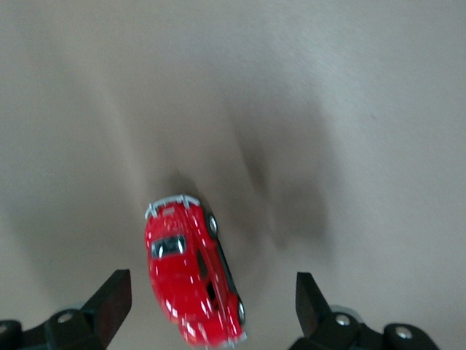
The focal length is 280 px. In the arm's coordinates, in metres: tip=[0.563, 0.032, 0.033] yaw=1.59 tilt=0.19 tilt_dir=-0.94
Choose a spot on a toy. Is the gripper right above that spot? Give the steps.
Toy: pixel (191, 280)
Where the gripper would land: (227, 249)
Offset right in the picture: about -0.017 m
Offset up in the picture: about -0.006 m
Picture right, in the arm's axes = (cos(yaw), sin(yaw)) = (cos(1.59), sin(1.59)) = (-0.019, 1.000)
Picture up, in the arm's axes = (-sin(yaw), cos(yaw)) = (-1.000, -0.019)
Move = offset right * picture right + offset up * picture up = -0.017 * (-0.019, 1.000) + (-0.006) * (-1.000, -0.019) = (0.006, -0.017) m
Target = tip + move = (0.563, 0.032) + (0.006, -0.017) = (0.569, 0.015) m
Length of the move = sqrt(0.006^2 + (-0.017)^2) = 0.018 m
Lined up (within 0.02 m)? 0.018 < 0.02, so yes
